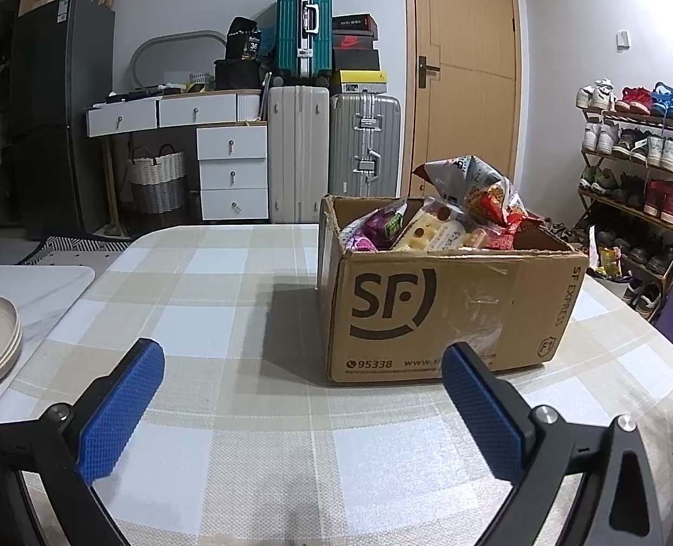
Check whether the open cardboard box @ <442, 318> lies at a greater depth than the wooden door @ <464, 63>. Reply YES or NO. NO.
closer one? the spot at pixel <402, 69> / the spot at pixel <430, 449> The spot at pixel <430, 449>.
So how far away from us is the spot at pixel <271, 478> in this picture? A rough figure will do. 0.17 metres.
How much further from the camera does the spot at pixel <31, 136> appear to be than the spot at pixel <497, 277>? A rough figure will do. 1.00 metres.
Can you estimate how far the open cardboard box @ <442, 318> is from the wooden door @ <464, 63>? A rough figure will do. 2.47 metres.
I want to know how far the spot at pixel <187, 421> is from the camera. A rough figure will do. 0.20 metres.
